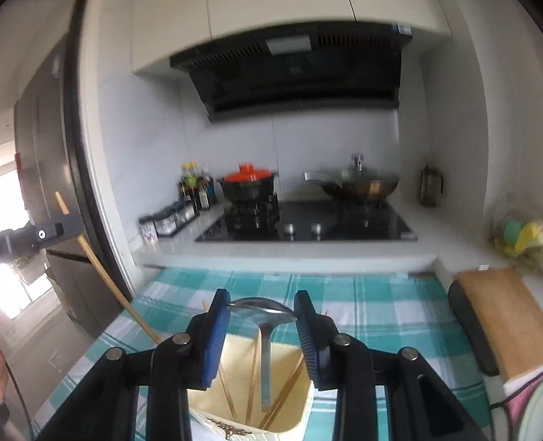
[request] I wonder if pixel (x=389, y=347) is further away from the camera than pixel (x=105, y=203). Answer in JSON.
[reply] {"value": false}
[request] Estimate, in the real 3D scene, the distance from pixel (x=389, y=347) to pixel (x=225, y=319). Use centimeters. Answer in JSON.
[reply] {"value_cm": 42.0}
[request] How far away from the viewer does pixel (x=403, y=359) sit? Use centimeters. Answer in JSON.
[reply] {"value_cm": 6.3}
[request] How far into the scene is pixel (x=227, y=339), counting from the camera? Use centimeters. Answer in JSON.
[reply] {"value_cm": 29.9}
